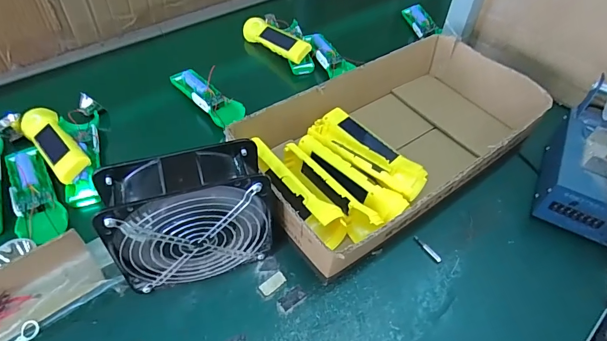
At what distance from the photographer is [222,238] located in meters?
0.38

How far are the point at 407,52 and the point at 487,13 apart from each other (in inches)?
8.70

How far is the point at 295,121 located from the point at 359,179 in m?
0.13

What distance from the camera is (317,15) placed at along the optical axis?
3.638ft

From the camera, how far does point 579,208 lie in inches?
18.43

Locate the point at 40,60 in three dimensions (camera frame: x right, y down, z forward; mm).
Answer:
(-488, -204, 715)

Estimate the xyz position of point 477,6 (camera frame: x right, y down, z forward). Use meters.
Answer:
(0.322, -0.303, 0.713)

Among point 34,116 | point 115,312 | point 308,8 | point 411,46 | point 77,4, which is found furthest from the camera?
point 308,8

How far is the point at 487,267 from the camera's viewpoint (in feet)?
1.51

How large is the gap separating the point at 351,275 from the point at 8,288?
358 mm

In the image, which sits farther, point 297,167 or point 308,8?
point 308,8

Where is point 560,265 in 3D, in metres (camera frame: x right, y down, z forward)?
(0.308, 0.114, 0.462)

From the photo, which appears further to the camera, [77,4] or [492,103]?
[77,4]

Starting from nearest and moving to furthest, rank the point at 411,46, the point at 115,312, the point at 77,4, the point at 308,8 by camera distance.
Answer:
the point at 115,312, the point at 411,46, the point at 77,4, the point at 308,8

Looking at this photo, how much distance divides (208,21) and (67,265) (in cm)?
59.4

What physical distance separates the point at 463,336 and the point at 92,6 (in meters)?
0.81

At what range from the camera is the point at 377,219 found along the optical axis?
0.43m

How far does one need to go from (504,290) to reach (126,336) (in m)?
0.41

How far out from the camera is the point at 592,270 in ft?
1.49

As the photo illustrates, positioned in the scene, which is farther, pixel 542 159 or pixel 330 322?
pixel 542 159

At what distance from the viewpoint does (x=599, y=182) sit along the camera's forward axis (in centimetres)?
46.2

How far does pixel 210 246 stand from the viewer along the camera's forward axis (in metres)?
0.38

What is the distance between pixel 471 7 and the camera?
2.285 ft
